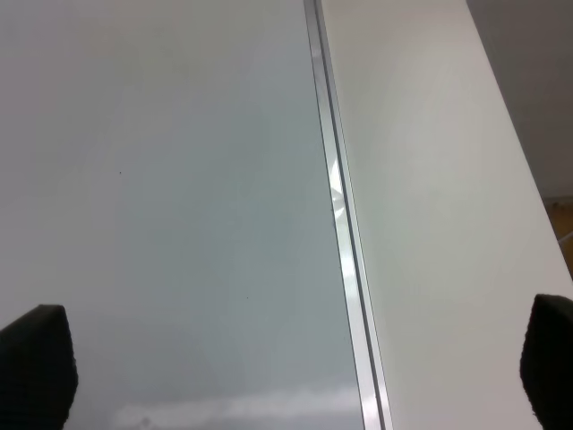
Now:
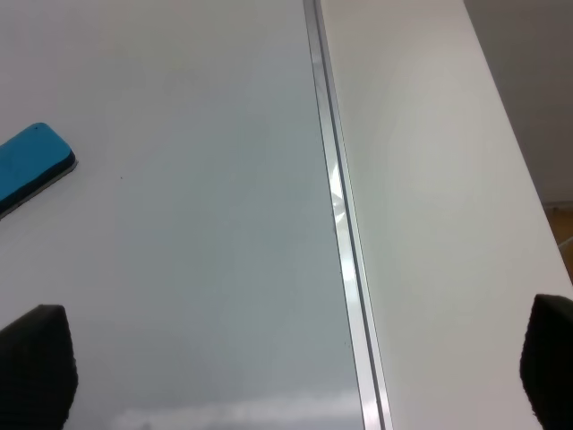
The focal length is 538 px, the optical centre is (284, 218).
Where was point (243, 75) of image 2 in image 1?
[243, 70]
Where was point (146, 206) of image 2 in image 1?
[145, 202]
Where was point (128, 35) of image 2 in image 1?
[127, 29]
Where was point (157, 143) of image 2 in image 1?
[156, 139]
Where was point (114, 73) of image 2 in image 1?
[112, 67]
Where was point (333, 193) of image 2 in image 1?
[332, 187]
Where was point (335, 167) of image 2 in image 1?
[334, 162]
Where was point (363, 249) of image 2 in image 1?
[362, 245]
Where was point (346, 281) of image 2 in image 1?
[346, 277]
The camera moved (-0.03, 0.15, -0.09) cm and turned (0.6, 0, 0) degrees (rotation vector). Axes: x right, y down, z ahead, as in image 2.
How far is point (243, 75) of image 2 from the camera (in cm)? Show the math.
Same point in image 1: (243, 70)
Lens distortion: small
Without the rotation = (243, 70) rotated by (-0.6, 0, 0) degrees = (243, 76)
Parallax in y = 76 - 75 = 1 px, too small to triangulate
Depth by eye: about 55.7 cm
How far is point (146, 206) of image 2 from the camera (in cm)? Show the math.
Same point in image 1: (145, 202)
Lens distortion: small
Without the rotation = (145, 202) rotated by (-0.6, 0, 0) degrees = (145, 208)
Parallax in y = 208 - 206 = 2 px, too small to triangulate
Depth by eye: about 46.7 cm
